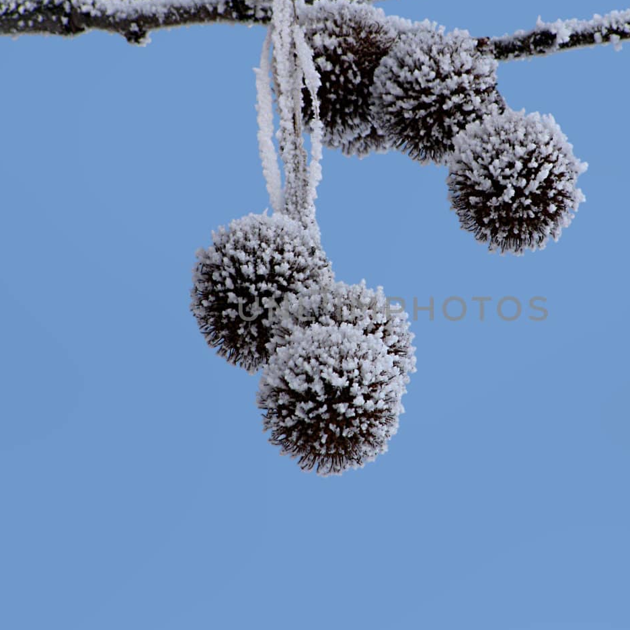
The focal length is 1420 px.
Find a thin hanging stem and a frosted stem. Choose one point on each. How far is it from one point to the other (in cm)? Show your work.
Thin hanging stem: pixel (293, 93), depth ≈ 29.4 cm
Frosted stem: pixel (267, 127), depth ≈ 29.5 cm
Offset across the image ≈ 0.9 cm
Depth offset = 29.5 − 29.4 = 0.1 cm
Distance = √(offset across the image² + depth offset²) = √(0.9² + 0.1²) = 0.9 cm
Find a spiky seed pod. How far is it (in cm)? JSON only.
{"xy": [252, 283], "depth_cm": 28.8}
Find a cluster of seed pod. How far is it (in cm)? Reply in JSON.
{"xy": [298, 292], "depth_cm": 28.9}
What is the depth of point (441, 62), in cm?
30.4
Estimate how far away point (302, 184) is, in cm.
29.3
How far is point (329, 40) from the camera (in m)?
0.310
